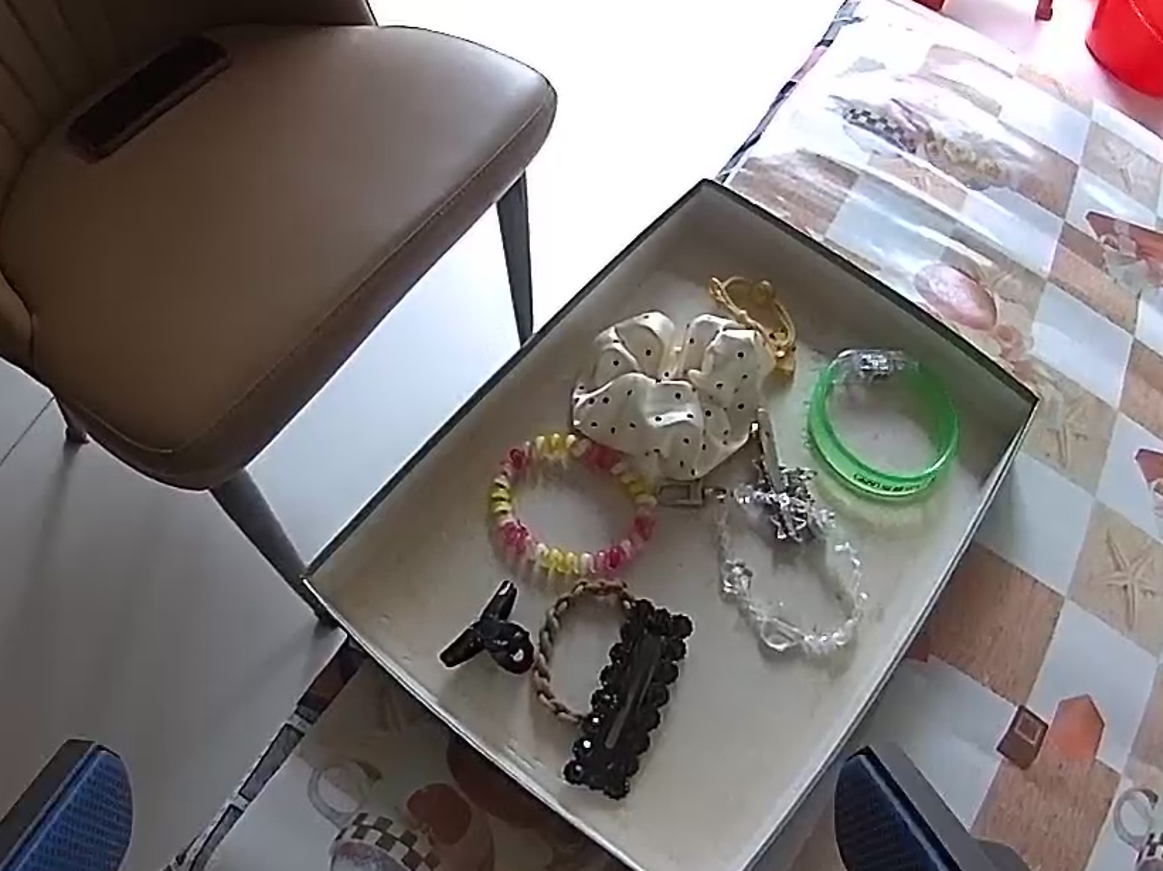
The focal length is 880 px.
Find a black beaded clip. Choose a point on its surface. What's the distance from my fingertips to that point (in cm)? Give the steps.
Where the fingertips would meet: pixel (480, 728), depth: about 13.1 cm
Black beaded clip: pixel (649, 655), depth: about 34.9 cm
Forward = object depth - fingertip depth = 34.9 - 13.1 = 21.8 cm
Right of the fingertips: about 6.9 cm
Down from the fingertips: about 2.8 cm
Distance = sqrt(forward^2 + right^2 + down^2) = sqrt(21.8^2 + 6.9^2 + 2.8^2) = 23.0 cm
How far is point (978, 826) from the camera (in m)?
0.317
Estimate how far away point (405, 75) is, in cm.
71.4
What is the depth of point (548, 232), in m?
1.210
